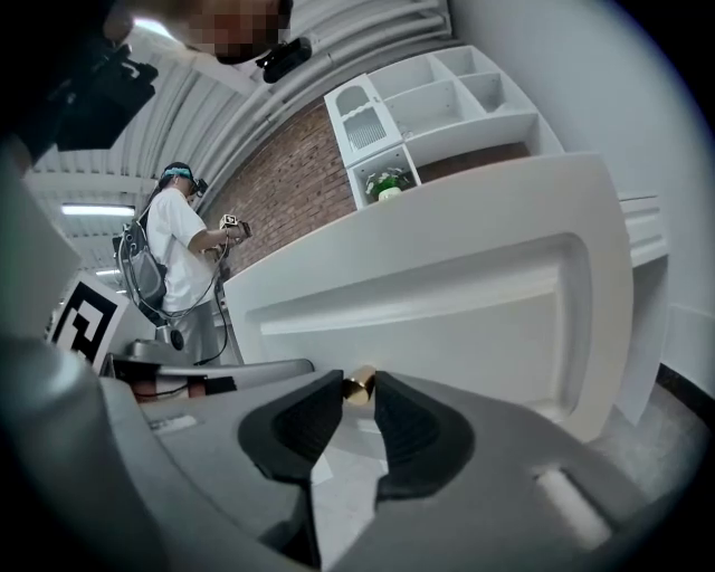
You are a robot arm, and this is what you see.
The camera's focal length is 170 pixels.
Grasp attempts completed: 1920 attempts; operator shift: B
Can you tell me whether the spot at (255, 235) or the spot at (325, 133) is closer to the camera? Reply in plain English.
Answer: Should be the spot at (325, 133).
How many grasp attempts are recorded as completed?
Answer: The number of grasp attempts completed is 1920.
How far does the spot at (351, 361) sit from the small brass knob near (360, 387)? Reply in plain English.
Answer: Approximately 2.1 centimetres.
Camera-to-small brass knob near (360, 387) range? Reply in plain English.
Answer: 9.7 centimetres from the camera.
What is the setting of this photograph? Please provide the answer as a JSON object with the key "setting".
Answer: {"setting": "indoor room with white furniture, a brick-patterned wall and a white ceiling with exposed pipes"}
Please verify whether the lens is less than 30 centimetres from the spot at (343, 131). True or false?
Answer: false
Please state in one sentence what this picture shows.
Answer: The picture shows a wide-angle view of a gripper with dark jaws at a small brass-coloured knob in front of a white furniture panel.
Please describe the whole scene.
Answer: A gripper with dark jaws is positioned at a small brass-coloured knob, with a large white furniture panel just beyond it. White shelving with a potted plant stands by a brick-patterned wall, and a person in a white shirt wearing a backpack and headgear stands to the left. Part of another person, with the face obscured, appears at the top of the view.
